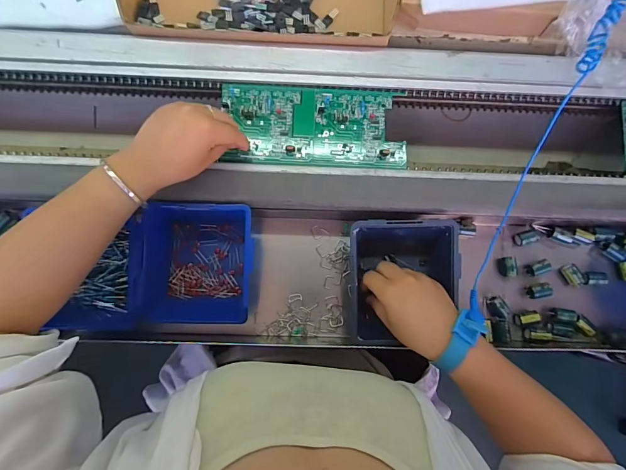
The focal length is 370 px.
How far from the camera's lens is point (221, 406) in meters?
0.30

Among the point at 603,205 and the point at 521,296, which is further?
the point at 521,296

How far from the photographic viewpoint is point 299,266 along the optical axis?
25.14 inches

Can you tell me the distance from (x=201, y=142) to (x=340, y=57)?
0.20 meters

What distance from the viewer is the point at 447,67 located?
17.47 inches

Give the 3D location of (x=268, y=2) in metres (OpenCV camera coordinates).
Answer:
(-0.055, -0.283, 0.450)

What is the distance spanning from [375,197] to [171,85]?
0.28 meters

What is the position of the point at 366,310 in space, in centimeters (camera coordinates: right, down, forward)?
(6.5, 9.3, 45.3)

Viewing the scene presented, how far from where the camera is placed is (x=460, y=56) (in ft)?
1.46

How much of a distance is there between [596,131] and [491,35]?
21.9 centimetres

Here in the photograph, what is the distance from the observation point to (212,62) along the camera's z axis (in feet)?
1.43

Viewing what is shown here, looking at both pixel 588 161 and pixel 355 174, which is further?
pixel 588 161

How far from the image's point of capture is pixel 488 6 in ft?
1.44

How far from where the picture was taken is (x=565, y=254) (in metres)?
0.48

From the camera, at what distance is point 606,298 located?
1.580 ft

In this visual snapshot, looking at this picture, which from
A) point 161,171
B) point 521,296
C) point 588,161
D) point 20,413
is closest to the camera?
point 20,413

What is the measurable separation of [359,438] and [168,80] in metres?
0.43

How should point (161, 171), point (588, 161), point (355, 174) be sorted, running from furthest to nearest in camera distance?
point (588, 161) → point (355, 174) → point (161, 171)

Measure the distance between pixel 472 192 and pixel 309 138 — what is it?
0.20 meters

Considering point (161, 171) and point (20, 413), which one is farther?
point (161, 171)

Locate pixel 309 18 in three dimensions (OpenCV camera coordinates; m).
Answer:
(-0.004, -0.265, 0.452)

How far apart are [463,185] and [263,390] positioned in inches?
12.23

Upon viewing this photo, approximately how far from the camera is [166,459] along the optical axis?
0.800 ft
